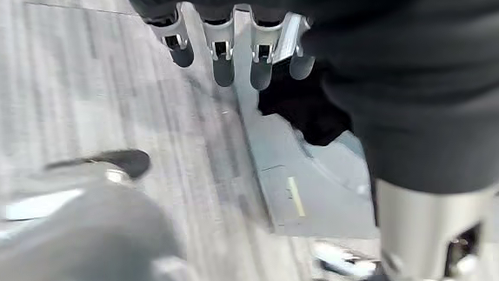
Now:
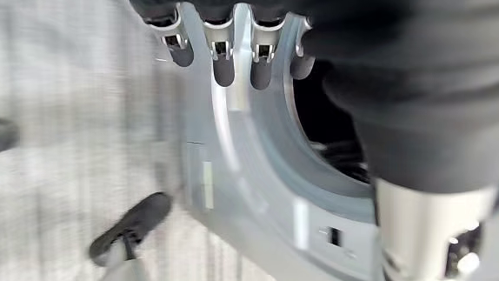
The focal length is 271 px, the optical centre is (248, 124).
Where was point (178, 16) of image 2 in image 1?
on the gripper
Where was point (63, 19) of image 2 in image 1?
[156, 98]
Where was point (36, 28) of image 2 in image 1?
[141, 107]
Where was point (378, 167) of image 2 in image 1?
on the gripper
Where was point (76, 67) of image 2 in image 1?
[171, 130]
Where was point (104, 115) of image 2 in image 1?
[196, 163]
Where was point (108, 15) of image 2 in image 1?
[184, 88]
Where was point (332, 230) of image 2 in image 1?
hidden
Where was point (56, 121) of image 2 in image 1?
[164, 174]
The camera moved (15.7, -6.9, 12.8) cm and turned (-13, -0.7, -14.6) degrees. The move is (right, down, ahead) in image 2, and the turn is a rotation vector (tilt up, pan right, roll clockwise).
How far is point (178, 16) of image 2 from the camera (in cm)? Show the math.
In image 1: it moves with the camera, so can't triangulate
Estimated depth: about 11.9 cm
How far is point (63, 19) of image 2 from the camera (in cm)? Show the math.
In image 1: (156, 98)
Lens distortion: small
Without the rotation = (156, 98) rotated by (13, 0.7, 14.6) degrees = (172, 11)
Disparity in x = 172 - 63 = 109 px
Pixels from centre = 172 - 248 = -76 px
Depth = (focal length * move right - pixels from centre * move ahead) / disparity = (271 * 15.7 - (-76) * 12.8) / 109 = (4254.7 - (-972.8)) / 109 = 5227.5 / 109 = 48.0 cm
